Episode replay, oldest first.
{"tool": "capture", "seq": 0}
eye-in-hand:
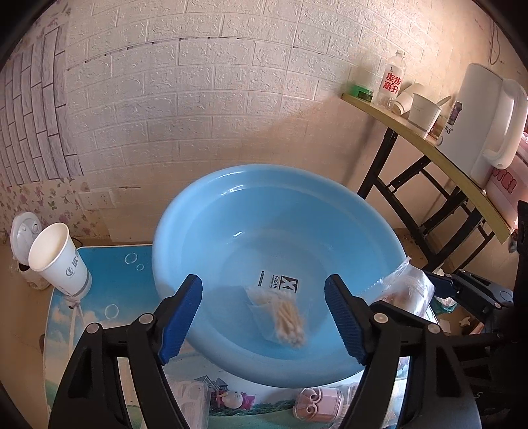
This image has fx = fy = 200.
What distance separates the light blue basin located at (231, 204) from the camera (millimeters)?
257 mm
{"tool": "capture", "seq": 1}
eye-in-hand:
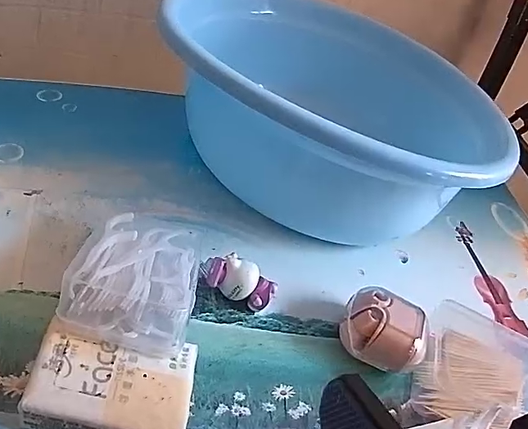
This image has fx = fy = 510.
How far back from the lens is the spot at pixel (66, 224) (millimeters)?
263 mm
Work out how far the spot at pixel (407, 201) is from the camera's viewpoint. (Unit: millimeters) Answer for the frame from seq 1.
278 mm
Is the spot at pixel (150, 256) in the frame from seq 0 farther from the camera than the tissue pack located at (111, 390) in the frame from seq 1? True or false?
true
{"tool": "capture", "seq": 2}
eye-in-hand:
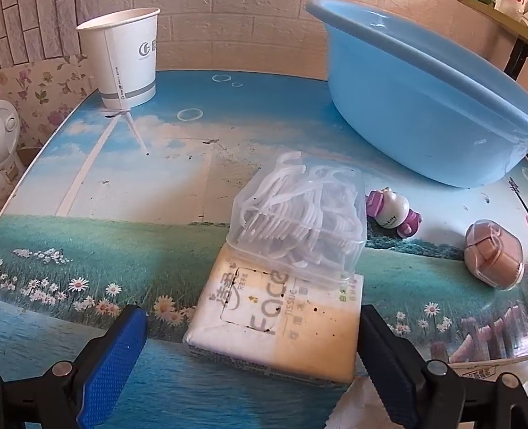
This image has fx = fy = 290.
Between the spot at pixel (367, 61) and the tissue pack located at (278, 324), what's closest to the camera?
the tissue pack located at (278, 324)
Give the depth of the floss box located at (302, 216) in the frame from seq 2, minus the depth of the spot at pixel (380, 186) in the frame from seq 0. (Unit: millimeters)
-487 mm
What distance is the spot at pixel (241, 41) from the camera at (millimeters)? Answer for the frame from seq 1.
395 mm
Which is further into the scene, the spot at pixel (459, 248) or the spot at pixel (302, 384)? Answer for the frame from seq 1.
the spot at pixel (459, 248)
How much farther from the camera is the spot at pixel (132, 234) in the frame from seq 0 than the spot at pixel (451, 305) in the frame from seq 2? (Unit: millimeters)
640 mm
